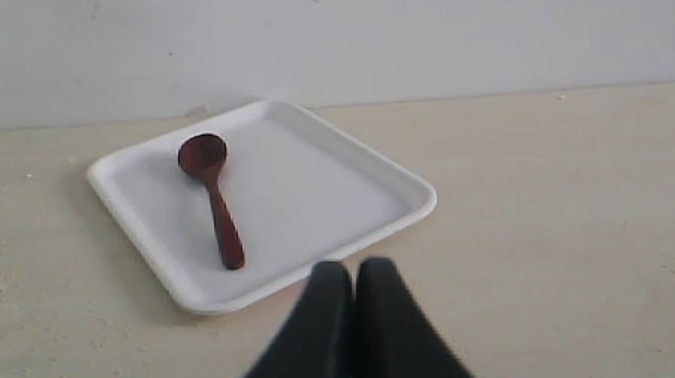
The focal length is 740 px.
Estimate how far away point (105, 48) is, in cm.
68.7
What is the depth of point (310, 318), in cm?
9.4
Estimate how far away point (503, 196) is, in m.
0.53
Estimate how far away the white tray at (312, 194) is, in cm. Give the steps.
Actual size ≈ 19.3 cm
Edge pixels: (140, 249), (357, 141)
Size in pixels = √((357 − 140)² + (249 − 141)²) = 242 px
Distance from the camera = focal length × actual size / size in pixels = 740 × 19.3 / 242 = 59.0 cm
